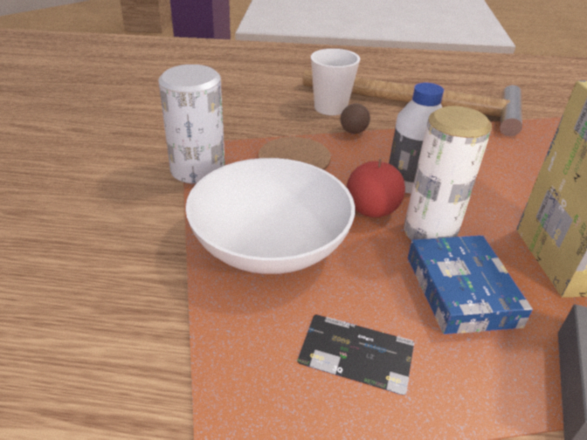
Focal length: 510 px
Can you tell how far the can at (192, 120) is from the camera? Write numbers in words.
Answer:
Fifty-four centimetres.
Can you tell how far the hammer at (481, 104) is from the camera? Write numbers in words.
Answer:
Seventy-four centimetres.
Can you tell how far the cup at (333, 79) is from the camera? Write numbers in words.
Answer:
Seventy-one centimetres.
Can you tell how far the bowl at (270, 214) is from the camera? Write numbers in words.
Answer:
Fifty-five centimetres.
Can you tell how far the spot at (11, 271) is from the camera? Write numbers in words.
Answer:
Forty-eight centimetres.
